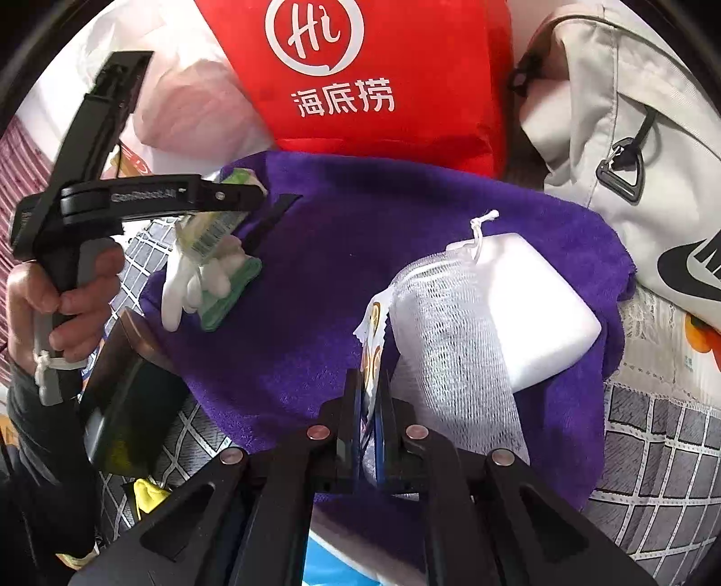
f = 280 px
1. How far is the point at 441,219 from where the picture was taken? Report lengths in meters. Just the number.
0.187
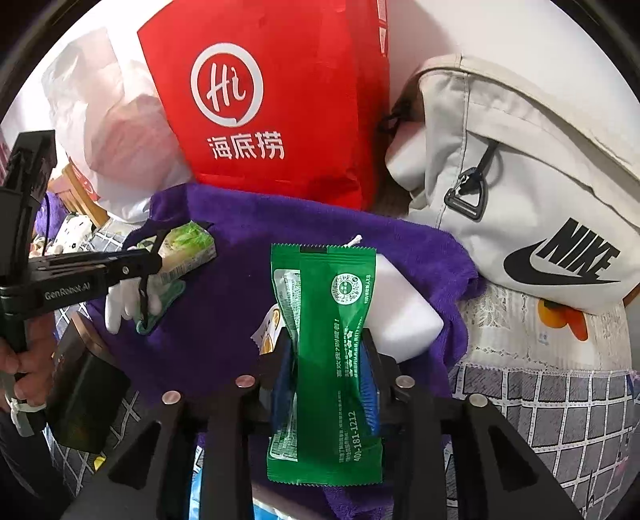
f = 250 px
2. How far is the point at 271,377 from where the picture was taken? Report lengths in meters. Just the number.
0.075
